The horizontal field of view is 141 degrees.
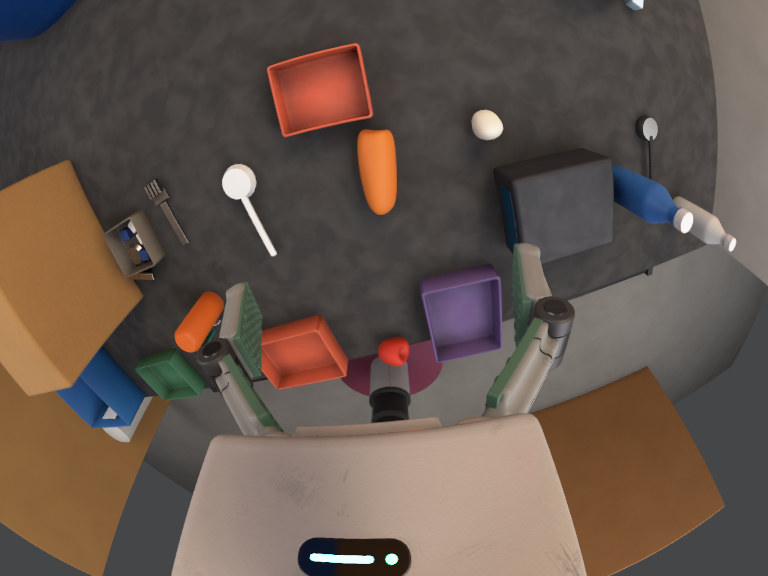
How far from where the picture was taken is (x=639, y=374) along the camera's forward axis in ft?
5.95

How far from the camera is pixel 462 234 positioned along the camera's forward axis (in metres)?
0.52

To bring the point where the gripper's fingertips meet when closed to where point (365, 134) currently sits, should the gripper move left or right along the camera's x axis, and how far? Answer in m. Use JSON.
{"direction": "left", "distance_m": 0.023}

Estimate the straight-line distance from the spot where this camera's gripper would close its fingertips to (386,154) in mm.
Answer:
300

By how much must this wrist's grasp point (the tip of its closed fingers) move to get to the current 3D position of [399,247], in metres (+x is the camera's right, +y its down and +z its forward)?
(0.029, -0.066, 0.370)

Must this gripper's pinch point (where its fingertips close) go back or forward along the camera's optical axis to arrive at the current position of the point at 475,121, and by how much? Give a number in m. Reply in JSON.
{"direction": "forward", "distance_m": 0.223}

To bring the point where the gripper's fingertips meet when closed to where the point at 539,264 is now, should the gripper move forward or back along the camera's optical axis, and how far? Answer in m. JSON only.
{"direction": "back", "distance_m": 0.031}

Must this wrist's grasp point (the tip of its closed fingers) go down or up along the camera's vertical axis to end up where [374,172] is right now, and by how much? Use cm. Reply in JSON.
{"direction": "up", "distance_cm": 15.6}

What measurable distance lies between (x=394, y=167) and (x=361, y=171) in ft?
0.16

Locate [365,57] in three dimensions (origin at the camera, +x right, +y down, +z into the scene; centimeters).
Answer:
(-2.6, -32.9, 35.9)

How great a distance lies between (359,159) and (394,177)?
5.6 centimetres

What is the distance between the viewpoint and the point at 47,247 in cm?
33.0

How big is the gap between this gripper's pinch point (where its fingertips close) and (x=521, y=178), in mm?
321

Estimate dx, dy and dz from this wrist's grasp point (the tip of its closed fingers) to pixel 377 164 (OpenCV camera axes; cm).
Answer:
(-0.7, -16.6, 24.4)

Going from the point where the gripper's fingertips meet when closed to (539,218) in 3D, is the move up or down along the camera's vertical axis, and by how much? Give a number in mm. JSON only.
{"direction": "up", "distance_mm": 97}

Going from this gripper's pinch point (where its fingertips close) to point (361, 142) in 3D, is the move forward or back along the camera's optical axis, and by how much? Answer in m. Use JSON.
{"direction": "forward", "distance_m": 0.240}

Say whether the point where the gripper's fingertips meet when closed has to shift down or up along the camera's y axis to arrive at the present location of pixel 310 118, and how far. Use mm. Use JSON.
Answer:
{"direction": "up", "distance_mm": 248}

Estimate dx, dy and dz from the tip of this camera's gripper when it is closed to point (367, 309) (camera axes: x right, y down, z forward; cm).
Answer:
(-3.0, 4.5, 44.2)

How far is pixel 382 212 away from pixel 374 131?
120 mm

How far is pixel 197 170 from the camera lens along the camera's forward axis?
1.445 ft
